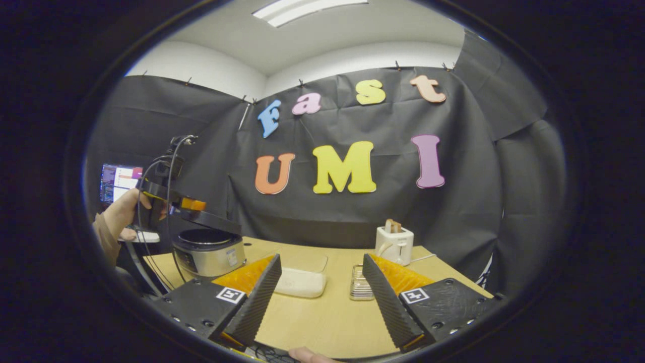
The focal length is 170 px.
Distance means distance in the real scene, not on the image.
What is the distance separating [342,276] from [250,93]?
82.43 inches

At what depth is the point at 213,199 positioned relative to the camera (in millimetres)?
1092

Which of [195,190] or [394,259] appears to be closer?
[394,259]

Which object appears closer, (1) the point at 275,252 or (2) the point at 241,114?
(1) the point at 275,252

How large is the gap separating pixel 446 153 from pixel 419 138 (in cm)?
17.1

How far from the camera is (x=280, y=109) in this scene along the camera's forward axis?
115.7 centimetres

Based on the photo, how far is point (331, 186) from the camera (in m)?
0.92

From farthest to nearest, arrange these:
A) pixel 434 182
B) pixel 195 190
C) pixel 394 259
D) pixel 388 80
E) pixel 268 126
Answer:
1. pixel 268 126
2. pixel 195 190
3. pixel 388 80
4. pixel 434 182
5. pixel 394 259

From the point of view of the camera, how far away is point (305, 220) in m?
0.96

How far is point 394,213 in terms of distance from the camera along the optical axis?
776mm

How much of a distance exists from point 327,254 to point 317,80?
1429 mm

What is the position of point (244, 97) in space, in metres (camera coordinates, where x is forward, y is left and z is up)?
(1.271, 0.771, 1.147)

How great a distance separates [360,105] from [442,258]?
44.30 inches

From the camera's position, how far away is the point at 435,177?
672 millimetres

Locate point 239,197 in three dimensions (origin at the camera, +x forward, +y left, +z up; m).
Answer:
(1.172, 0.617, -0.003)

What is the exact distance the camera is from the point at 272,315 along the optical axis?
0.28 m

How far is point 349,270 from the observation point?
1.915 feet

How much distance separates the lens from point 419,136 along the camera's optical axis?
27.76 inches

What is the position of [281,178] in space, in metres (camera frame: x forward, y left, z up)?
(1.057, 0.250, 0.140)

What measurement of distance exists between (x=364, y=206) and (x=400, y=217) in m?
0.20

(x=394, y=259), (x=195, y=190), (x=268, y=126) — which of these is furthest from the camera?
(x=268, y=126)

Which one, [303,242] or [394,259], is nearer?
[394,259]

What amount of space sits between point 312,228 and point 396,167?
600 millimetres
